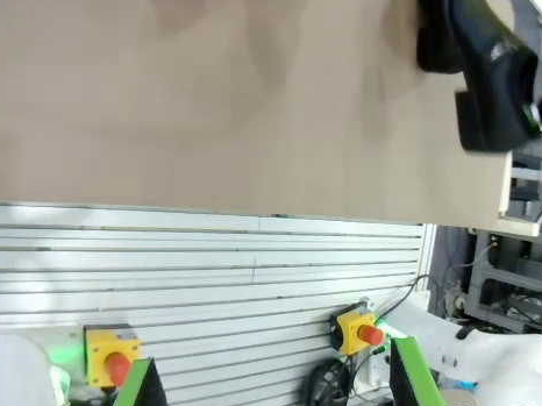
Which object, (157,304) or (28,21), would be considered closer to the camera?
(28,21)

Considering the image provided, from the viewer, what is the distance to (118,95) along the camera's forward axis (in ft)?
1.393

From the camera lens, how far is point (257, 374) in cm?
75.2

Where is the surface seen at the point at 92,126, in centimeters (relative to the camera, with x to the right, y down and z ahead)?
(-18.7, -8.3, 41.4)

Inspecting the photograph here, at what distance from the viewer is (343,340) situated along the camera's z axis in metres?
0.805

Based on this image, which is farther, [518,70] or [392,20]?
[392,20]

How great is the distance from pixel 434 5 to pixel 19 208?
0.721 meters

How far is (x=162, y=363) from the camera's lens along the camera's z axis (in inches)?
25.15

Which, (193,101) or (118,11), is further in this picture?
(193,101)

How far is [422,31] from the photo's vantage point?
676mm

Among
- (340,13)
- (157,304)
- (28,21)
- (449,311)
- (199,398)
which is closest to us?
(28,21)

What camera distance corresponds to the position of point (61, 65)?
385 millimetres

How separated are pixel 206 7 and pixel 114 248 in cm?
35.2

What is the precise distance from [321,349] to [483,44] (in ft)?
2.146

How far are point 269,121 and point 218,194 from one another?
0.116m

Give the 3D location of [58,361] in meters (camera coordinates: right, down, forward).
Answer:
(-0.310, 0.224, 0.530)

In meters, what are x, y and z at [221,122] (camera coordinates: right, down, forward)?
(-0.059, -0.097, 0.500)

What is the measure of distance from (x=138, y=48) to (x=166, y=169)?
5.53 inches

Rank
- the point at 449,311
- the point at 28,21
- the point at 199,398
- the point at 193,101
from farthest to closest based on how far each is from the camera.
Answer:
the point at 449,311, the point at 199,398, the point at 193,101, the point at 28,21

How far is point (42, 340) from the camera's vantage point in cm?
51.9

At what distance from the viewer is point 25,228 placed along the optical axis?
502mm

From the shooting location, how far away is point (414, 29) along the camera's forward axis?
2.224 ft

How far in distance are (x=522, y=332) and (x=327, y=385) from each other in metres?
1.962
